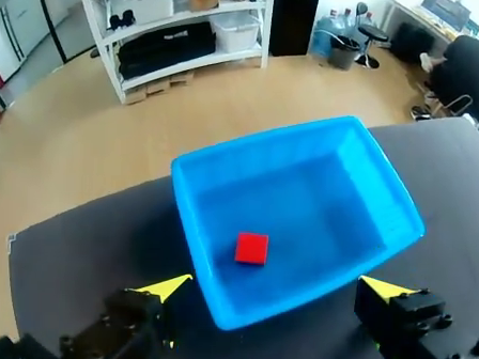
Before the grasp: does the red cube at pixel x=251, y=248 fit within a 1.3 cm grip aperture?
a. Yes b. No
b

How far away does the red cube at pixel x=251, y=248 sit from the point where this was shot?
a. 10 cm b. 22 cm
b

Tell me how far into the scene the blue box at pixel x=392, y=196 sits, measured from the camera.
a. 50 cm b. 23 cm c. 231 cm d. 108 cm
b

